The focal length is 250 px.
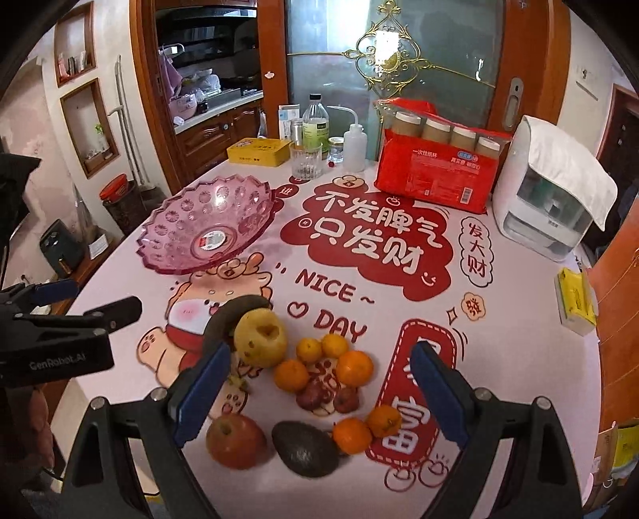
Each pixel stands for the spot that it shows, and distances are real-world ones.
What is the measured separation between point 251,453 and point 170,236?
0.413 m

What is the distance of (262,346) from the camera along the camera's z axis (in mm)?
261

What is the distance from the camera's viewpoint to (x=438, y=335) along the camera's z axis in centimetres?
31.9

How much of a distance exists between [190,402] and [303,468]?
7.19 inches

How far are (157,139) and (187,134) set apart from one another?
0.773ft

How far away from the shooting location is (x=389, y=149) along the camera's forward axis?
18.22 inches

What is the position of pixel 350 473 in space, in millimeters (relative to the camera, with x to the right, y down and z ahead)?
(35, 226, 210)

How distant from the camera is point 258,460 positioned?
0.218 m

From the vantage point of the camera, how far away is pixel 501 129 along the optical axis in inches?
16.50

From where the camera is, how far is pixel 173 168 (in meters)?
1.088

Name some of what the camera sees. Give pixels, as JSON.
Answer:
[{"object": "cloth", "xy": [571, 159]}]

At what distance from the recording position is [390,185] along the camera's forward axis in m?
0.517

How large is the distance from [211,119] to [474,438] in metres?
1.766

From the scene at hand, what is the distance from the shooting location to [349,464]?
0.713ft

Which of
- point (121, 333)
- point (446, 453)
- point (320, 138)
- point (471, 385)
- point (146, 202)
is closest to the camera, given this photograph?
point (446, 453)

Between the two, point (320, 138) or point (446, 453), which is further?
point (320, 138)

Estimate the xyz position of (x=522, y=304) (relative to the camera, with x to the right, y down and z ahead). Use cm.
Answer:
(38.4, 5.5, 34.5)

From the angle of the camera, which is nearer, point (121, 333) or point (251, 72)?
point (121, 333)
